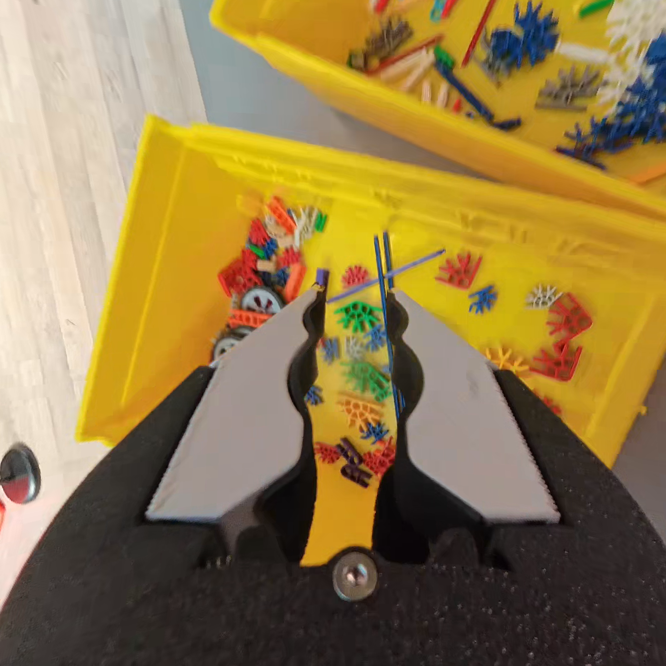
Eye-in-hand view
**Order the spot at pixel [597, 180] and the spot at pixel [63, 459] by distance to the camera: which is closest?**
The spot at pixel [597, 180]

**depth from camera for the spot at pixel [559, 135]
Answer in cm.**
21.8 centimetres

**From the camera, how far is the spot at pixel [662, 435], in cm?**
20.1 centimetres

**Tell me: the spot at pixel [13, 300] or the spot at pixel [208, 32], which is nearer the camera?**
The spot at pixel [208, 32]

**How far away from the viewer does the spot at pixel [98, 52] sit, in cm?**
146.3 centimetres

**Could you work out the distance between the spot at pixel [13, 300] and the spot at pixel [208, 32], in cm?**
186.4 centimetres

